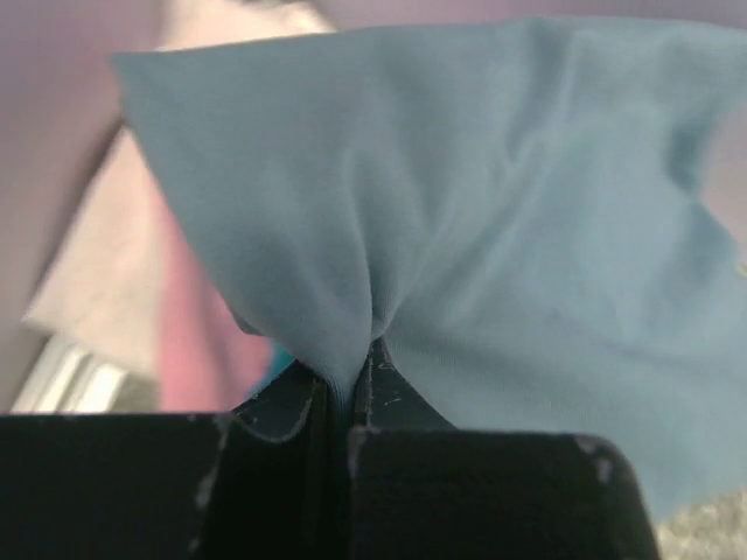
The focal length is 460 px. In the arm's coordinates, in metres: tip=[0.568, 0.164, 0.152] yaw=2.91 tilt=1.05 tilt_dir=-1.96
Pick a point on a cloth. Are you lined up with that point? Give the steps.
Cloth: pixel (470, 195)
Spot straight below the gripper: (332, 339)
Offset right in the picture ≈ 0.059 m
Offset up in the picture ≈ 0.064 m
Picture right, in the arm's axes = (cos(yaw), sin(yaw)) = (cos(2.91), sin(2.91)) = (-0.973, 0.230)
Picture up, in the arm's axes = (-sin(yaw), cos(yaw)) = (-0.230, -0.973)
Move = offset right · picture right + offset up · picture up = 0.059 · (-0.973, 0.230) + 0.064 · (-0.230, -0.973) = (-0.072, -0.049) m
Target = tip + move = (0.568, 0.164) + (-0.072, -0.049) = (0.496, 0.115) m
Distance to move = √((-0.072)² + (-0.049)²) = 0.087 m
Lined up (within 0.02 m)? 0.087 ≥ 0.02, so no
